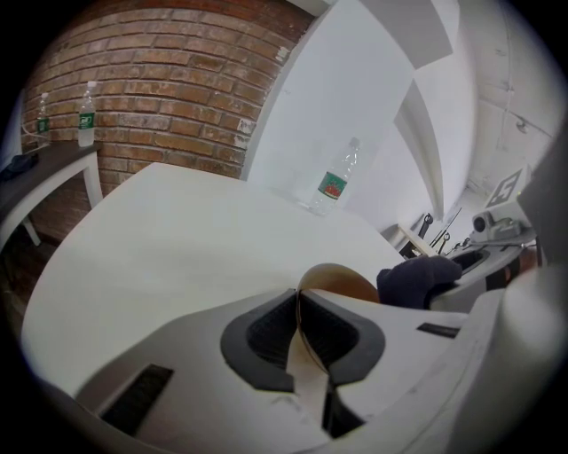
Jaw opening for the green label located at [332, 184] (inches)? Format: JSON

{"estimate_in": 2.2}

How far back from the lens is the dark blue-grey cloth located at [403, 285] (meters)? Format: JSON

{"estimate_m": 0.072}

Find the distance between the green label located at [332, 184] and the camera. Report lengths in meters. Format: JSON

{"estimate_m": 0.317}

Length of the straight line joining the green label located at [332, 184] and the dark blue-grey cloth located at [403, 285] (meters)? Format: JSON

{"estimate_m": 0.283}

